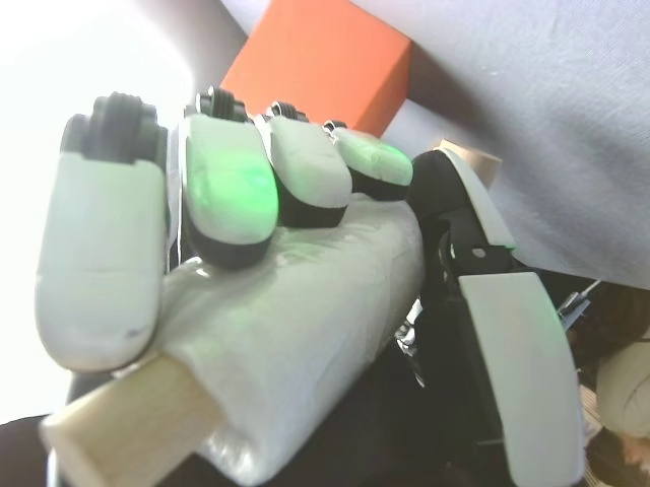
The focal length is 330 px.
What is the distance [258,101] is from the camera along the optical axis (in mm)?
218

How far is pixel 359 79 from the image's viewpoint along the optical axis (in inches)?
7.96

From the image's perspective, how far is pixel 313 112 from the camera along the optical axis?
0.688ft

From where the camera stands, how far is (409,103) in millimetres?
297

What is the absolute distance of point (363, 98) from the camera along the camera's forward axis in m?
0.203

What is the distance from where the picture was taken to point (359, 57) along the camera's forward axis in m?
0.201
